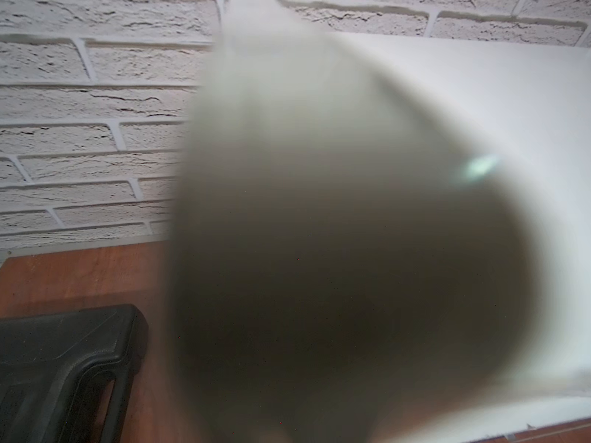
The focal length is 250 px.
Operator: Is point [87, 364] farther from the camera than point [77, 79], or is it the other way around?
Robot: Point [77, 79].
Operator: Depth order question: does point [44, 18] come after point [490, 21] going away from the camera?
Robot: No.
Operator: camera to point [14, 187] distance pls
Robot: 38.3 centimetres.
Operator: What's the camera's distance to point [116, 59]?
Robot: 31.5 centimetres.
